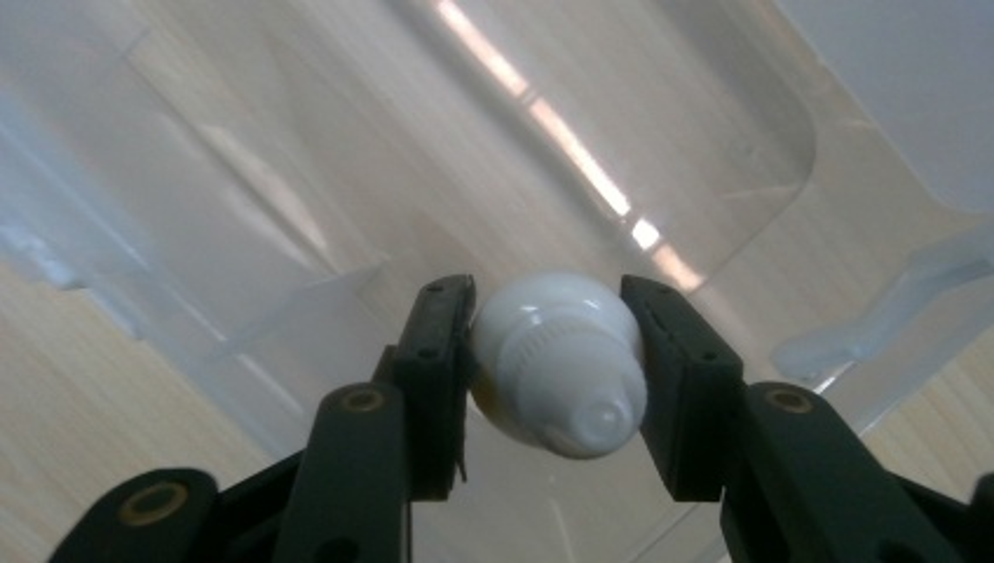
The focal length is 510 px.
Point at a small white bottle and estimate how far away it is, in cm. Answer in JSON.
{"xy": [556, 357], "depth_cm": 7.3}
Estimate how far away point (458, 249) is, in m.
0.199
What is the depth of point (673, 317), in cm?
8.8
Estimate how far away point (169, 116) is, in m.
0.191
